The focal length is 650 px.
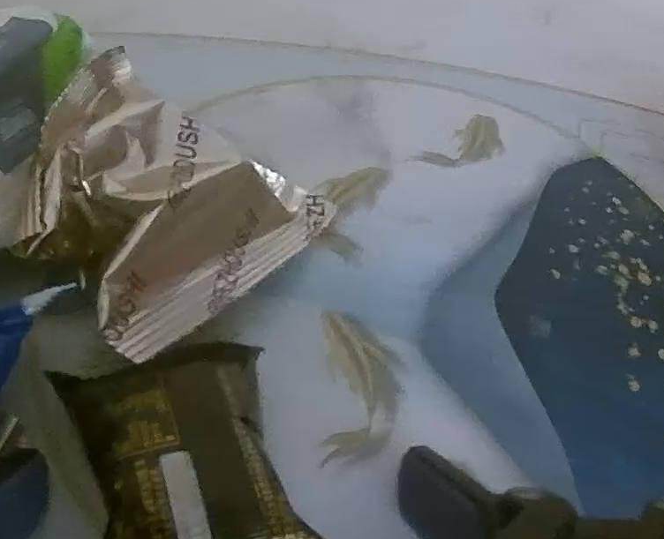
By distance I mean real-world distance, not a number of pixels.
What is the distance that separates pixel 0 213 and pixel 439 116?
0.615ft

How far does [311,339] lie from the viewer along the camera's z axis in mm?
189

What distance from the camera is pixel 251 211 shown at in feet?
0.644

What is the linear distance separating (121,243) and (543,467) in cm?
12.8

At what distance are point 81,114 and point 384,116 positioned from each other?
0.440ft

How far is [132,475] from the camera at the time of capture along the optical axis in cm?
12.1

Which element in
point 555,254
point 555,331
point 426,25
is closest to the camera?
point 555,331

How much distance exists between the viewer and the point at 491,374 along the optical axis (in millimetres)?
189

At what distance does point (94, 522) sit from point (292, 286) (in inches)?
3.66

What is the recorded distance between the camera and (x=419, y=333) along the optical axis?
19.6 cm

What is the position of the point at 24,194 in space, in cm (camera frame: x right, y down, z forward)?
(-8.1, -2.1, 16.1)

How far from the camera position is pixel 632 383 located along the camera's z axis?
7.59 inches

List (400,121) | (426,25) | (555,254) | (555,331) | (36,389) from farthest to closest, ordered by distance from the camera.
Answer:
(426,25) → (400,121) → (555,254) → (555,331) → (36,389)

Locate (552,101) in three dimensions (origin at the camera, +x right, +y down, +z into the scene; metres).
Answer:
(0.109, -0.082, 0.302)

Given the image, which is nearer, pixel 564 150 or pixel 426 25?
pixel 564 150

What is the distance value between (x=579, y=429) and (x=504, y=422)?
0.024 metres

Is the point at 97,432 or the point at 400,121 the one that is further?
the point at 400,121

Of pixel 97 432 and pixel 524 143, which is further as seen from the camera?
pixel 524 143

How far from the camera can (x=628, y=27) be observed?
390mm

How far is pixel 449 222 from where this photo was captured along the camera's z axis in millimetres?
232

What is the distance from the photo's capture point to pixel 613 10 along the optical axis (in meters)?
0.406

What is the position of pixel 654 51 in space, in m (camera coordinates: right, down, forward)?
(0.211, -0.140, 0.371)

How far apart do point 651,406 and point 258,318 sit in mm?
127
